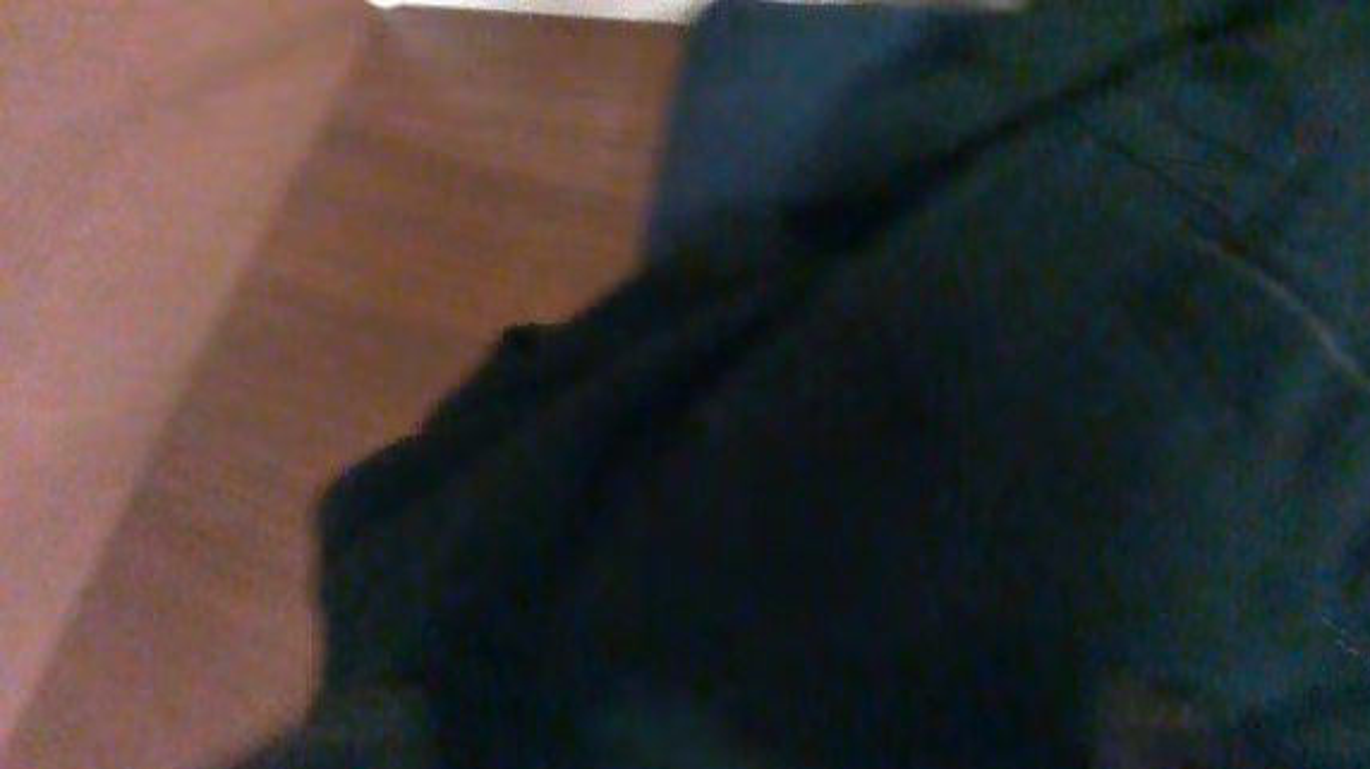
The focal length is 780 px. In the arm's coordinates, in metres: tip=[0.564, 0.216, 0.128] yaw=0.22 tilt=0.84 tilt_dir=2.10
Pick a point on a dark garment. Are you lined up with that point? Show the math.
Dark garment: at (1210, 259)
Spot straight below the gripper: (875, 705)
Gap right in the picture ≈ 0.079 m
Gap up in the picture ≈ 0.095 m
Picture right, in the arm's axes = (cos(yaw), sin(yaw)) = (cos(0.22), sin(0.22)) = (0.976, 0.218)
Picture up, in the arm's axes = (-sin(yaw), cos(yaw)) = (-0.218, 0.976)
Move = gap right · picture right + gap up · picture up = 0.079 · (0.976, 0.218) + 0.095 · (-0.218, 0.976) = (0.056, 0.110) m
New position = tip + move = (0.564, 0.216) + (0.056, 0.110) = (0.620, 0.326) m
Distance to move = √(0.056² + 0.110²) = 0.123 m
Lined up (within 0.02 m)? 0.123 ≥ 0.02, so no
